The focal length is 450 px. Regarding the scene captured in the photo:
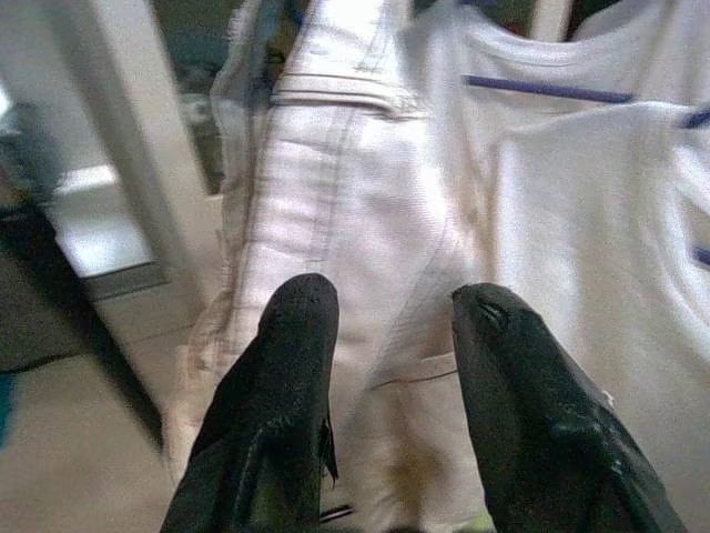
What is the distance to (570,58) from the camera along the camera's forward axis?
32.5cm

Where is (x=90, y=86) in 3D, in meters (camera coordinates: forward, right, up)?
(0.889, -0.533, 0.357)

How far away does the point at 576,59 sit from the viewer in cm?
32.4

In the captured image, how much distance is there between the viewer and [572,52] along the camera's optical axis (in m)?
0.323

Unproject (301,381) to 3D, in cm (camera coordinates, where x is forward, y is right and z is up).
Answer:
(6.9, -0.9, -1.8)

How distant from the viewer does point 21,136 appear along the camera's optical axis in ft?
2.944

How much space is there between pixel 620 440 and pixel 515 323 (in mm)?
23

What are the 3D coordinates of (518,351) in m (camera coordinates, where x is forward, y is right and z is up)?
(0.071, 0.025, -0.014)

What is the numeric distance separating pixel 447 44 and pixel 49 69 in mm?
899

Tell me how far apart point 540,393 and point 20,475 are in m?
1.130

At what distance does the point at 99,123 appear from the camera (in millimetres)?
948

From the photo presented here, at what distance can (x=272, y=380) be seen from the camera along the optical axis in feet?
0.220

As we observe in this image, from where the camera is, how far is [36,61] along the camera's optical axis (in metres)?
0.871

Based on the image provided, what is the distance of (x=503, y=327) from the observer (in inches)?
3.11

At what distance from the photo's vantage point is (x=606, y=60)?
318mm
